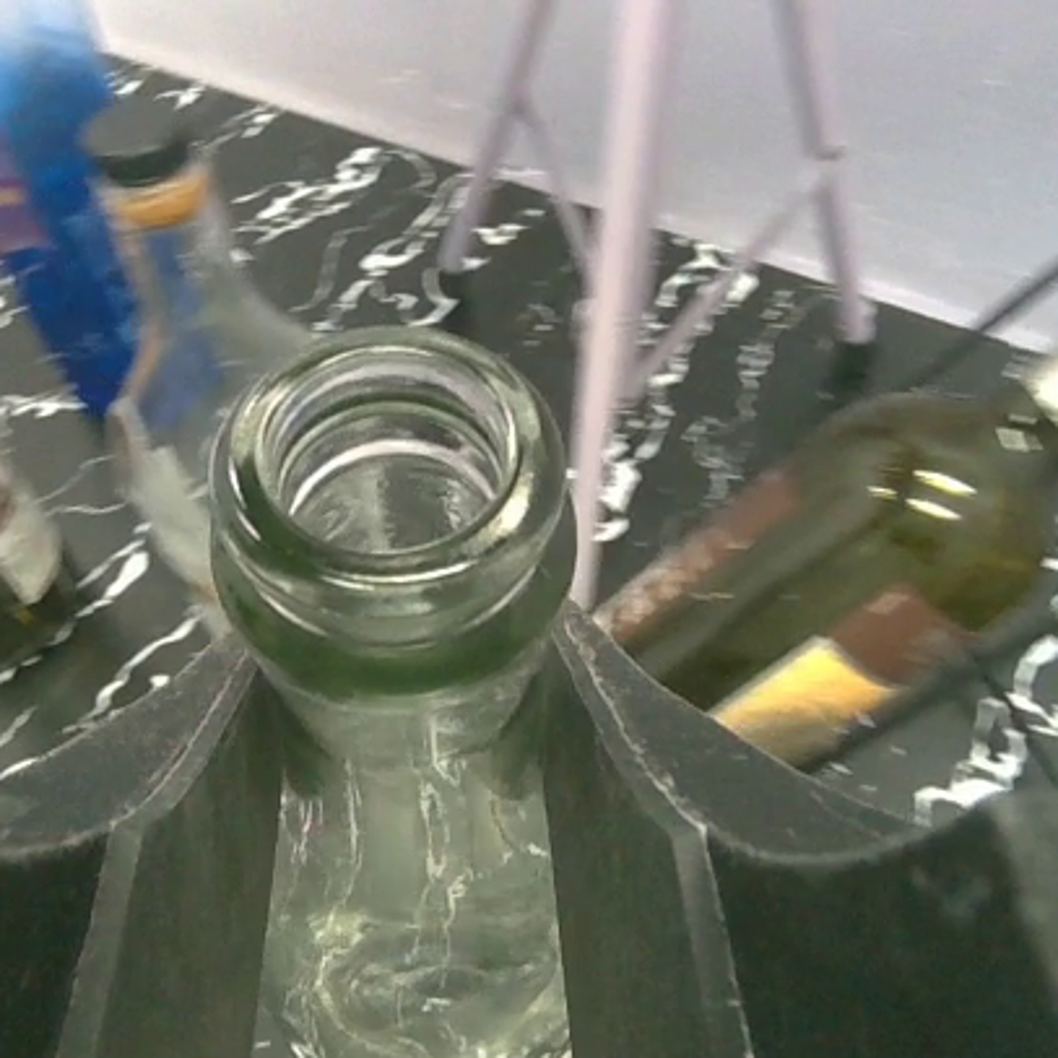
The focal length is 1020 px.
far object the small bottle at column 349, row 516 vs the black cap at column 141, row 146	the black cap
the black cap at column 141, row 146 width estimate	0.028 meters
